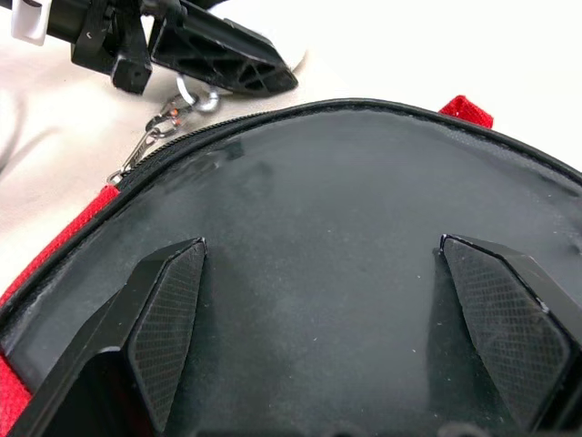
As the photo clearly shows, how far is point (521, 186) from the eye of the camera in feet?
0.397

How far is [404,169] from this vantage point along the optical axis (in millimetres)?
125

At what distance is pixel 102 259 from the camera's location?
0.332 feet

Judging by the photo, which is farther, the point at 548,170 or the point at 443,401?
the point at 548,170

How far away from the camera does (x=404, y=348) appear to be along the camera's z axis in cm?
9.1

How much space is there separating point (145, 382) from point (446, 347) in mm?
71

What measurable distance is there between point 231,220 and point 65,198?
0.094 m

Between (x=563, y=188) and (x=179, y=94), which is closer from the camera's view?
(x=563, y=188)

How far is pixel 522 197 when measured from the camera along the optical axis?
4.68 inches

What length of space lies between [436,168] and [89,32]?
0.484 ft

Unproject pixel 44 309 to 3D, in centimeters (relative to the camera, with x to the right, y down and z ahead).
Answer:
(-6.2, 2.4, 9.2)

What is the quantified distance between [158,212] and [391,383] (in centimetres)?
8.1

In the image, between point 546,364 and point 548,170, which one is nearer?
point 546,364

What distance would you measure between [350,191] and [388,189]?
0.013 metres

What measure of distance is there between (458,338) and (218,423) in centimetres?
6.2

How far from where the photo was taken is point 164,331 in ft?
0.233

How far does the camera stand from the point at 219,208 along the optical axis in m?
0.115

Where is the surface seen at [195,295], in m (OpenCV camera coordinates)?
(-0.024, 0.020, 0.094)

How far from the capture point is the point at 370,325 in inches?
3.72

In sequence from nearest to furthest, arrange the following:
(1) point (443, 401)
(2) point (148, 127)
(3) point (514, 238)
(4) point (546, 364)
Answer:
1. (4) point (546, 364)
2. (1) point (443, 401)
3. (3) point (514, 238)
4. (2) point (148, 127)

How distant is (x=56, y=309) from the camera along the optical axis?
0.092 metres

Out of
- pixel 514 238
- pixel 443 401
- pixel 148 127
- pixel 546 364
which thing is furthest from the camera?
pixel 148 127

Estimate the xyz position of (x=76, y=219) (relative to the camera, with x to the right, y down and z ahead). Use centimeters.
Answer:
(-6.4, 0.0, 10.9)
